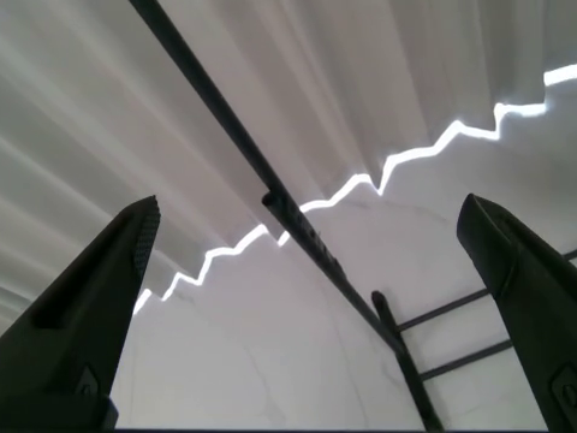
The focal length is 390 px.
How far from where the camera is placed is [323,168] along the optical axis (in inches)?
53.32

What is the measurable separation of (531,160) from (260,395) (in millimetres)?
1088

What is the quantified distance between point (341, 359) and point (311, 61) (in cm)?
84.2

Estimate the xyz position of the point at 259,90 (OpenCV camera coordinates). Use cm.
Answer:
(-8.5, -35.8, 110.3)

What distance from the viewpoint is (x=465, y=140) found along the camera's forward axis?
1335 mm

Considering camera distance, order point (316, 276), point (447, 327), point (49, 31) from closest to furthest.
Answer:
point (49, 31)
point (447, 327)
point (316, 276)

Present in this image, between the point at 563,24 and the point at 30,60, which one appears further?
the point at 563,24

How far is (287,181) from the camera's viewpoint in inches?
53.49

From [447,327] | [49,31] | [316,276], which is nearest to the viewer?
[49,31]

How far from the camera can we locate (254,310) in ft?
4.365

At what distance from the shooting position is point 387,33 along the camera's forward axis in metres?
1.058

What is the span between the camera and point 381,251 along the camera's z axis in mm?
1249

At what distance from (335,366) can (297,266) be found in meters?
0.370

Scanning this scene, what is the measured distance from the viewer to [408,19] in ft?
3.433

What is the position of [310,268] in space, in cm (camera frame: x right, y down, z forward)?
(7.4, 17.8, 132.7)

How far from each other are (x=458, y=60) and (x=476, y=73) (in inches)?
2.92

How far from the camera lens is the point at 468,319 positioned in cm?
103.0

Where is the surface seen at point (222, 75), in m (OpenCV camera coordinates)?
(-0.179, -0.384, 1.049)

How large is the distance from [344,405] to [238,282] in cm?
57.8

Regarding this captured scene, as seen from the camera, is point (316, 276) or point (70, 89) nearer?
point (70, 89)

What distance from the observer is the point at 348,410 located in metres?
1.029

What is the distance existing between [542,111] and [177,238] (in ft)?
4.338
